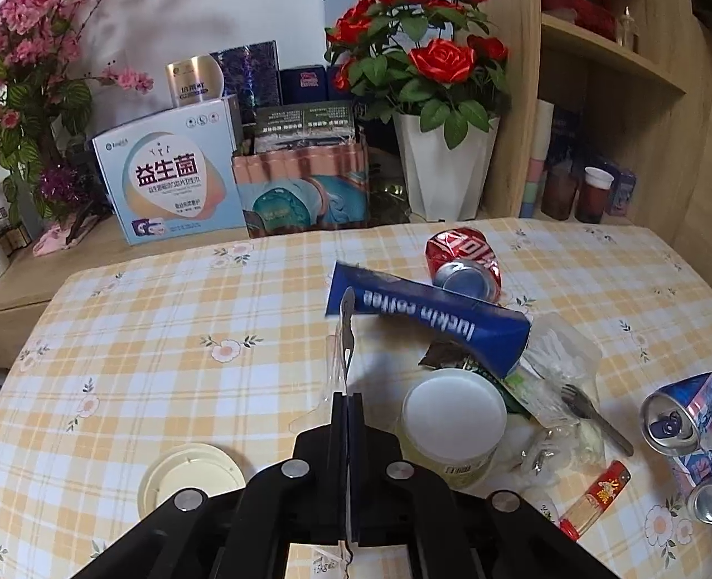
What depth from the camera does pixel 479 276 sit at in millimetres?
327

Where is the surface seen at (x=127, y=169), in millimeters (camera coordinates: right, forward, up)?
(-401, 487, 221)

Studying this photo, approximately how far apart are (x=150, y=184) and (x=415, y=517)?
2.084 ft

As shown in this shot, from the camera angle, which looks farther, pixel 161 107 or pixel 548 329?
pixel 161 107

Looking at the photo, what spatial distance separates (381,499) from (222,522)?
0.04 meters

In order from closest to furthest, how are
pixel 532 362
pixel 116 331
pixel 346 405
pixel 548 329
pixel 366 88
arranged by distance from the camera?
pixel 346 405
pixel 532 362
pixel 548 329
pixel 116 331
pixel 366 88

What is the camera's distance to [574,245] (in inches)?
18.78

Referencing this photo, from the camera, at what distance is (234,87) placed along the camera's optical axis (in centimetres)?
53.4

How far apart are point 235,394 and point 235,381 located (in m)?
0.01

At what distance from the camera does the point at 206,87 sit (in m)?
0.52

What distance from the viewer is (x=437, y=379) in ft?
0.76

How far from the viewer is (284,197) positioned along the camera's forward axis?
489 mm

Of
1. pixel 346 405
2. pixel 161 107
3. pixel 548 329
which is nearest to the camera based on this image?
pixel 346 405

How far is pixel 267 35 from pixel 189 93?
246mm

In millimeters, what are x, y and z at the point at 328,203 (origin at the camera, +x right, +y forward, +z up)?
(-41, 499, 127)

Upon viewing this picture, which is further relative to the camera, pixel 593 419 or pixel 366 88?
pixel 366 88

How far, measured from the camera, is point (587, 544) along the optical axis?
155 mm

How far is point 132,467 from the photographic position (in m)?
0.21

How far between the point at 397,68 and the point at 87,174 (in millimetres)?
756

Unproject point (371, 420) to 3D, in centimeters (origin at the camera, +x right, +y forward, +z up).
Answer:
(1.2, 26.0, -10.4)

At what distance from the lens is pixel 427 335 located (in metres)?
0.33

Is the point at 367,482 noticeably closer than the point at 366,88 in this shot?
Yes

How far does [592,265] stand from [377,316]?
35.4 centimetres
